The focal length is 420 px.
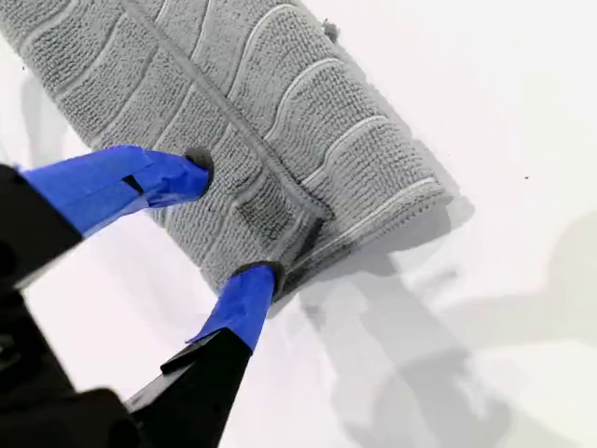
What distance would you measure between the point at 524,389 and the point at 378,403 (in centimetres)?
5.2

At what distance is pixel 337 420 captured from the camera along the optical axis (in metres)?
0.171

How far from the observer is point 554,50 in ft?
0.385

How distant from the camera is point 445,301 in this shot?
145 mm

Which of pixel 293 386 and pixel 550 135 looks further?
pixel 293 386

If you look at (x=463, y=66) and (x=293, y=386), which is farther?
(x=293, y=386)

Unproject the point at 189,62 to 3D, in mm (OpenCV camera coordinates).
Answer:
(-42, -60, 157)

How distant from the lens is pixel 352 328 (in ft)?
0.532

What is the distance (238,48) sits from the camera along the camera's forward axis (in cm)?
14.8

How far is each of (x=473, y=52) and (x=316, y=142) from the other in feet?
0.177

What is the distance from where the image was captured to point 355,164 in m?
0.128

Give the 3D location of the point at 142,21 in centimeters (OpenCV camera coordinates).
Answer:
(-6.2, -7.8, 16.3)

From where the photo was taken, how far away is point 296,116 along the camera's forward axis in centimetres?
13.8

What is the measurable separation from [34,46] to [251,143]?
0.105 meters

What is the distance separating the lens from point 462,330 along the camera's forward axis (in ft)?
0.468

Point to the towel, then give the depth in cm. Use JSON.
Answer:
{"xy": [281, 131], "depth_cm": 14.4}

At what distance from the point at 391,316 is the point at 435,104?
0.248ft
